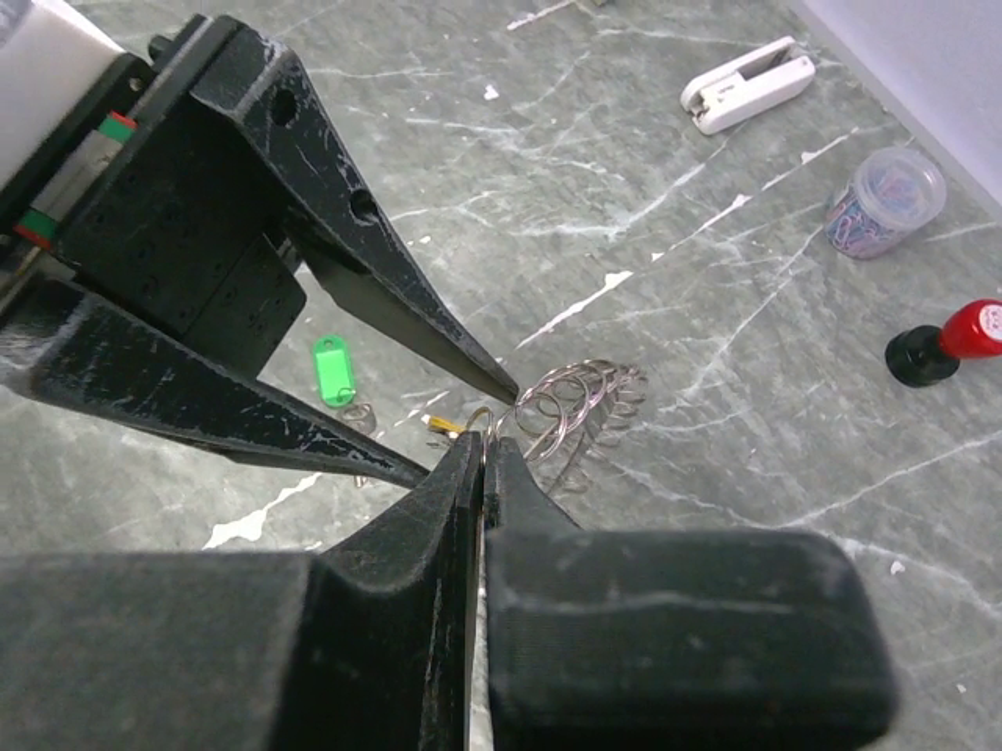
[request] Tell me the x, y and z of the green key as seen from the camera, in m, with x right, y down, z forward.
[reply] (-0.117, -0.008, 0.400)
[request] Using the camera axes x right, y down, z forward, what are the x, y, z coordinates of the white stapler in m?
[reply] (0.193, -0.222, 0.461)
